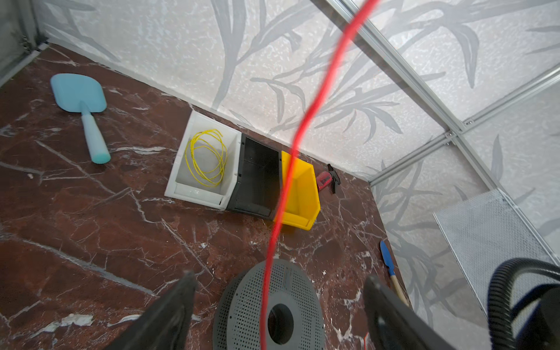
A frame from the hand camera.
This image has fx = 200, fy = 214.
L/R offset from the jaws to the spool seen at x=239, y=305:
6.1 centimeters left
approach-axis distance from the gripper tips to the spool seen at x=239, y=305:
13.4 centimeters
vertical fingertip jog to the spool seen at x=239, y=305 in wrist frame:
23.3 centimeters down
